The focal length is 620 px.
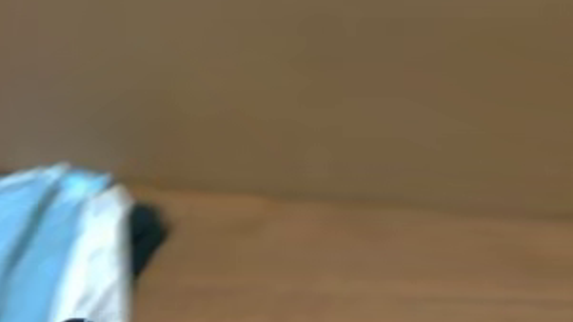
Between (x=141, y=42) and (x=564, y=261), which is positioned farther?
(x=141, y=42)

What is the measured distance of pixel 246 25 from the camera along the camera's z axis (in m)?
0.584

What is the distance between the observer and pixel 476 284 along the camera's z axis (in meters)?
0.514

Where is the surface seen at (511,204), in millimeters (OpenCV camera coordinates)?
(242, 48, 639)

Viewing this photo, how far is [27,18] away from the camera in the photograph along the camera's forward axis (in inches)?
23.84

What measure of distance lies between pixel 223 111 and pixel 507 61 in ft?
0.921

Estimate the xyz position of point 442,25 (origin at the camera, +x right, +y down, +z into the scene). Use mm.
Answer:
(146, -127, 562)

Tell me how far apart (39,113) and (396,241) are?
365mm

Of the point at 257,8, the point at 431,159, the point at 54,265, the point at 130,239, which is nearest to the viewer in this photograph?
the point at 54,265

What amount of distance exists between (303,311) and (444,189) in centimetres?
23.7

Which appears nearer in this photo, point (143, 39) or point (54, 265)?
point (54, 265)

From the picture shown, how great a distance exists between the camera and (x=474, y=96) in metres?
0.589

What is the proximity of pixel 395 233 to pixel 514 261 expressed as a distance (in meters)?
0.117

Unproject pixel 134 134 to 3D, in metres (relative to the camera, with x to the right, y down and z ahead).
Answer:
(-0.144, -0.027, 0.645)

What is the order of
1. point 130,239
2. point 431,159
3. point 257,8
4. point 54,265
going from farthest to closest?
point 431,159
point 257,8
point 130,239
point 54,265

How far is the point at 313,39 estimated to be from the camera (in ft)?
1.909

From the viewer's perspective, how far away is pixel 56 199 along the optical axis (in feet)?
1.673

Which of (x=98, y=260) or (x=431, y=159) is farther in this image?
(x=431, y=159)

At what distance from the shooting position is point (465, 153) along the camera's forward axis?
2.026ft

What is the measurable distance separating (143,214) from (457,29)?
1.074 ft

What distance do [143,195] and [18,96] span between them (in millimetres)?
148

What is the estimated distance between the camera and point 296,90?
607 millimetres

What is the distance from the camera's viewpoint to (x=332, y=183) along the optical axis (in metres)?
0.648
